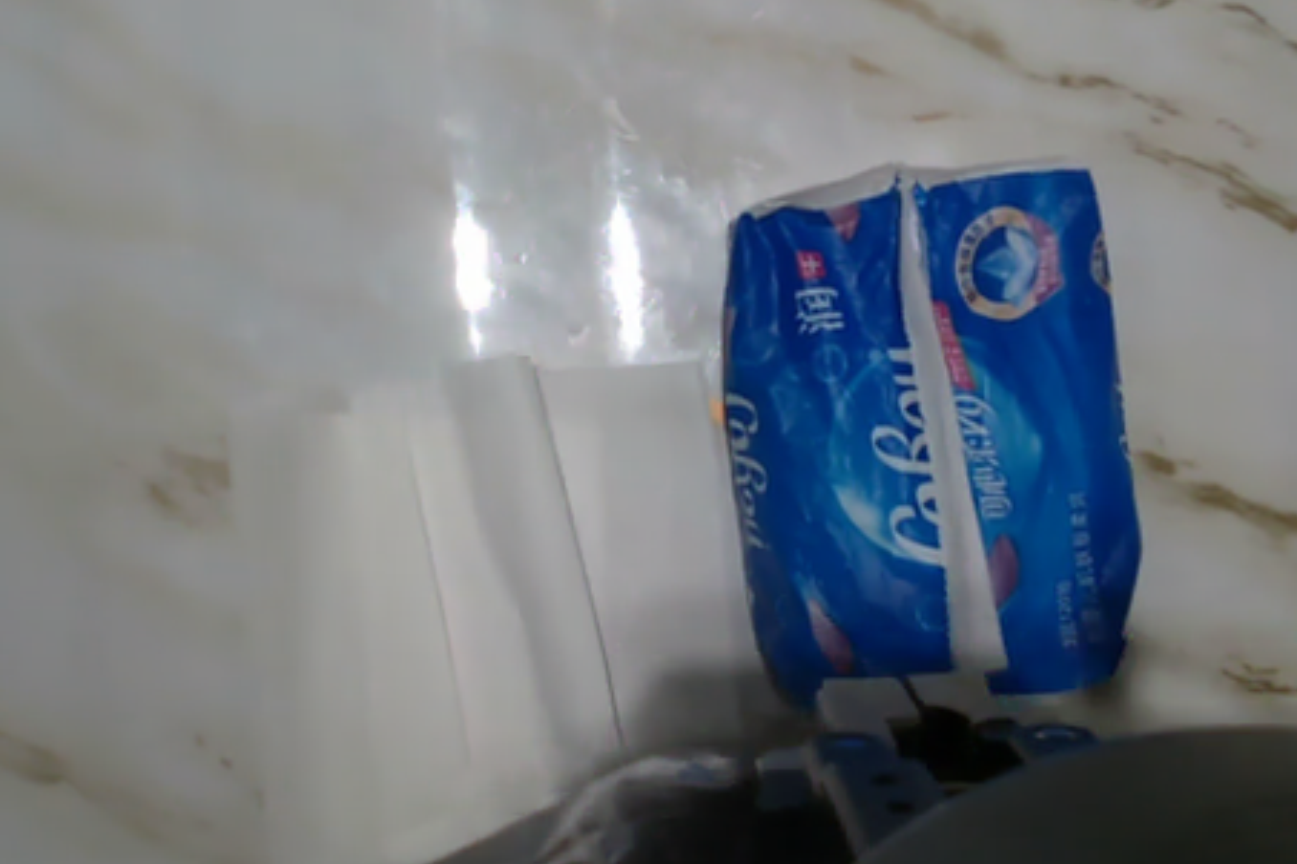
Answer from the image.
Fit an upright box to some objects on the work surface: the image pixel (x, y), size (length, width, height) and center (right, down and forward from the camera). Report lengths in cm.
1. blue tissue pack: [928, 443]; [13.9, 10.6, 4.7]; [7.5, 0.0, 36.4] cm

